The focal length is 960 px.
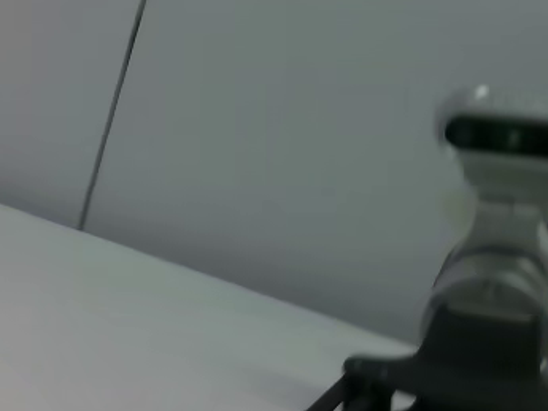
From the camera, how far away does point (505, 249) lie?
19.61 inches

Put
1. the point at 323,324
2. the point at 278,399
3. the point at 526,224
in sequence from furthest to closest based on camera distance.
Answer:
1. the point at 323,324
2. the point at 278,399
3. the point at 526,224

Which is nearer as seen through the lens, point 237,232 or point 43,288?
point 43,288

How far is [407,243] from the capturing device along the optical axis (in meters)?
0.85

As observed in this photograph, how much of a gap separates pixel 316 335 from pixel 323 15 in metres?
0.28

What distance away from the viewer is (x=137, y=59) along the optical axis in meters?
0.86

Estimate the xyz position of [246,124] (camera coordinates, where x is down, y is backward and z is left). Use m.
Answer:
(-0.072, -0.854, 0.024)

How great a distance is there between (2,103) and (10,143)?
1.47 inches

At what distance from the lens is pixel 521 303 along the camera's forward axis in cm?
45.3

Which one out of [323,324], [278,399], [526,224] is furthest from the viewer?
[323,324]

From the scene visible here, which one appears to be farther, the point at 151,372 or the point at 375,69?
the point at 375,69

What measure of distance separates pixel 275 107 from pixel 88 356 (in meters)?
0.34

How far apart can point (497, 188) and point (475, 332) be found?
0.09 m

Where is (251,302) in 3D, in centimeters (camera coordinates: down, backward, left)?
(8.0, -80.2, 1.8)

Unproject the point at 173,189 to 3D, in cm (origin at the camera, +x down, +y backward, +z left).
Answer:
(-1.4, -87.1, 9.0)

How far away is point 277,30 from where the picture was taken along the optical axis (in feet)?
2.75

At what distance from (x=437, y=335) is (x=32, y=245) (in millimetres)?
423

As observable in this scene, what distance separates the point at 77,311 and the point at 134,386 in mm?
113

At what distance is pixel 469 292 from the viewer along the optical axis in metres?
0.47

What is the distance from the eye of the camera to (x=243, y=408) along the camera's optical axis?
570mm

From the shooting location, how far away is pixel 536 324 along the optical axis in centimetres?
43.0

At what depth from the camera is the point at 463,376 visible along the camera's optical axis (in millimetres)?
418

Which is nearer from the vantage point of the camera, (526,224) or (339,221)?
(526,224)
